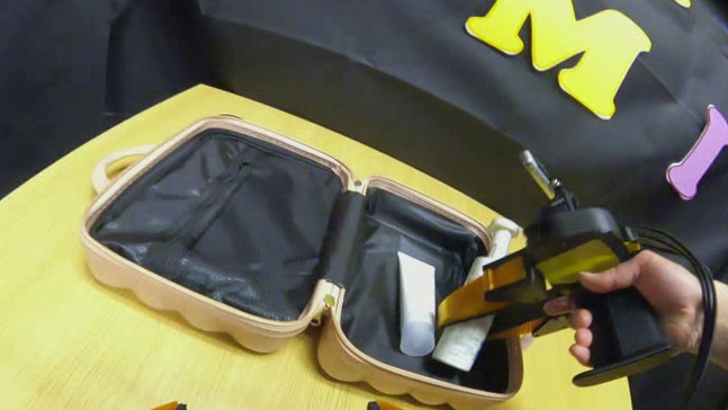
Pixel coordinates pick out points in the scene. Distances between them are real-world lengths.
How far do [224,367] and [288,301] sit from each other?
76 mm

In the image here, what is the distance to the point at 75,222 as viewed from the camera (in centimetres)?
25.0

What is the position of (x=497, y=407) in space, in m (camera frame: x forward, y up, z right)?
(0.329, -0.248, 0.170)

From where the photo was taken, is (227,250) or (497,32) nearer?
(227,250)

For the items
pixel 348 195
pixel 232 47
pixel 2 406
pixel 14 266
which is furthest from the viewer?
pixel 232 47

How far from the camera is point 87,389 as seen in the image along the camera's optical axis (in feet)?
0.495

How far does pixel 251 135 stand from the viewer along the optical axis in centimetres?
41.6

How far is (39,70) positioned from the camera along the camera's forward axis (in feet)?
1.246

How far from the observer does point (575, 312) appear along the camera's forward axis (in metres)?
0.212

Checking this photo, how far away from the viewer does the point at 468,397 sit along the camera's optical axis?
24.7 centimetres

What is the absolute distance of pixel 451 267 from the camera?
0.479 m

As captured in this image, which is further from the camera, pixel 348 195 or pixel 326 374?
pixel 348 195

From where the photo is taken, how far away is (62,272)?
206 millimetres

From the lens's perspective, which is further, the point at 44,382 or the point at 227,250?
the point at 227,250

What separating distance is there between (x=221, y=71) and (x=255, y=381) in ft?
1.980

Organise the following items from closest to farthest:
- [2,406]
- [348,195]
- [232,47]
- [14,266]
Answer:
[2,406] → [14,266] → [348,195] → [232,47]

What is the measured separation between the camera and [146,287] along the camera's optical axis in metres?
0.211

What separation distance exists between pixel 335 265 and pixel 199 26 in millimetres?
566

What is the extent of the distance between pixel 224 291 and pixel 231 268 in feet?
0.080

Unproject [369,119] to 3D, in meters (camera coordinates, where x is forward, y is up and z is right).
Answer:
(0.655, 0.181, 0.016)

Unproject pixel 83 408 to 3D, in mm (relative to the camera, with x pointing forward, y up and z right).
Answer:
(139, -145, -176)

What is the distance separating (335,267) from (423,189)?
416 millimetres

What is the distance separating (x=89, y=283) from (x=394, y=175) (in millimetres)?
535
